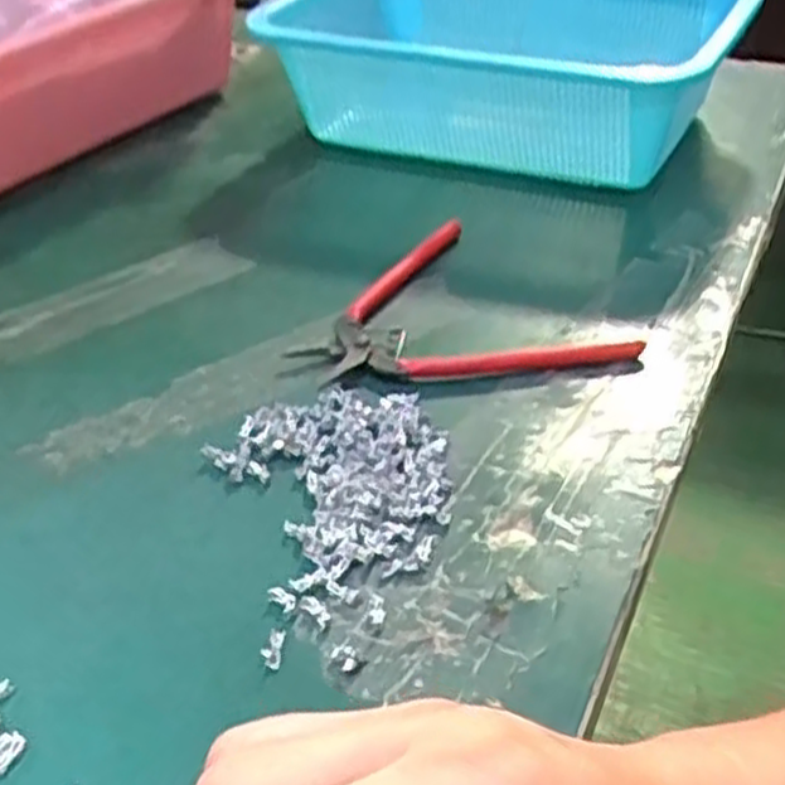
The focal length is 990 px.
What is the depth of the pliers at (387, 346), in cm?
45.8
